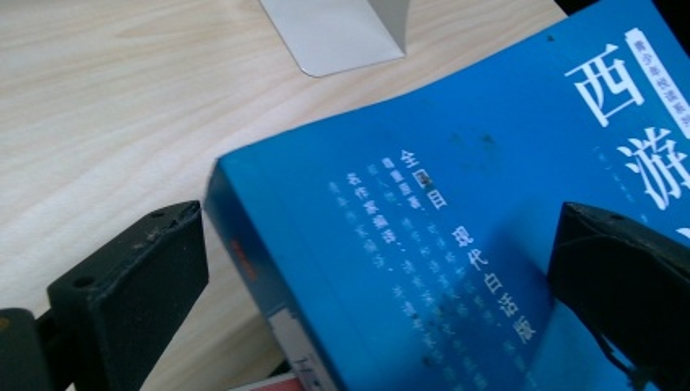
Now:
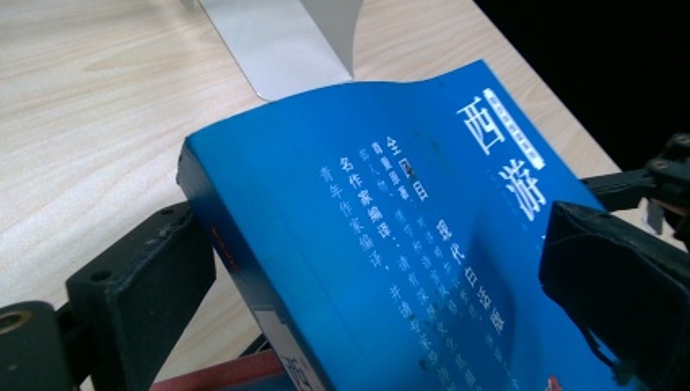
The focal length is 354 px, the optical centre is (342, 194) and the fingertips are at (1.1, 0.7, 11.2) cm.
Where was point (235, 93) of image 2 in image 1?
[277, 67]
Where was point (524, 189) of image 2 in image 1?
[660, 168]
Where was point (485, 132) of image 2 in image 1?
[611, 95]
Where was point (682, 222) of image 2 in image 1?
out of view
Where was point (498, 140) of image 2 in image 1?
[632, 104]
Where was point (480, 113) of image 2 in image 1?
[610, 67]
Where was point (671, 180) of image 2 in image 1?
out of view
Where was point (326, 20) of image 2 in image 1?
out of view
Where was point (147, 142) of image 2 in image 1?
[181, 117]
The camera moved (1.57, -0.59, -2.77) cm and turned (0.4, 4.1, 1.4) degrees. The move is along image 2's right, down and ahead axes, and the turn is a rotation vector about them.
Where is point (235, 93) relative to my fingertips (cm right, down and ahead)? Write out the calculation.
In image 1: (277, 67)
Lens distortion: small
With the camera's turn undone = (277, 67) rotated by (-0.4, -4.1, -1.4) degrees = (247, 70)
Disparity in y = 70 - 93 = -23 px
Pixels from centre = 70 - 194 = -124 px
Depth = (focal length * move down - pixels from centre * move ahead) / disparity = (354 * (-0.59) - (-124) * (-2.77)) / (-23) = (-208.86 - 343.48) / (-23) = -552.34 / (-23) = 24.0 cm
Right of the camera = (x - centre x) * depth / focal length = (235 - 342) * 24.0 / 354 = -7.3 cm
Down from the camera = (y - centre y) * depth / focal length = (93 - 194) * 24.0 / 354 = -6.8 cm
Offset = (right, down, depth) - fingertips = (-7.3, -6.8, 24.0) - (1.1, 0.7, 11.2) = (-8.4, -7.5, 12.8) cm
If I closed now, would that point be between the fingertips? no
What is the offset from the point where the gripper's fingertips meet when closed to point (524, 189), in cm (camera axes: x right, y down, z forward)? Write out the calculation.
In image 1: (660, 168)
Lens distortion: small
With the camera's turn undone = (660, 168) rotated by (-0.4, -4.1, -1.4) degrees = (616, 165)
Disparity in x = 616 - 524 = 92 px
Pixels from centre = 616 - 342 = 274 px
Depth = (focal length * move right - pixels from centre * move ahead) / disparity = (354 * 1.57 - 274 * (-2.77)) / 92 = (555.78 - (-758.98)) / 92 = 1314.76 / 92 = 14.3 cm
Right of the camera = (x - centre x) * depth / focal length = (524 - 342) * 14.3 / 354 = 7.4 cm
Down from the camera = (y - centre y) * depth / focal length = (189 - 194) * 14.3 / 354 = -0.2 cm
Offset = (right, down, depth) - fingertips = (7.4, -0.2, 14.3) - (1.1, 0.7, 11.2) = (6.3, -0.9, 3.1) cm
If I closed now, would that point be between the fingertips? no
